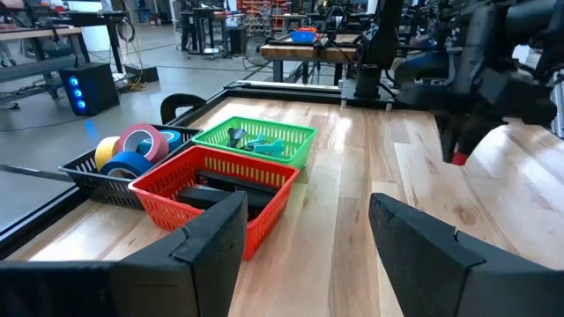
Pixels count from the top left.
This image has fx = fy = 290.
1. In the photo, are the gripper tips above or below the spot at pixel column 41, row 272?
Above
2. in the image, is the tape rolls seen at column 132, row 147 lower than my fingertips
No
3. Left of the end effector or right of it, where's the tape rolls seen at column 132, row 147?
Left
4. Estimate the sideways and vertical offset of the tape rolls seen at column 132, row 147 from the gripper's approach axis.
21.2 cm to the left; 5.6 cm down
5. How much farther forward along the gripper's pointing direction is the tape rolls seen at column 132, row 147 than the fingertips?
26.2 cm
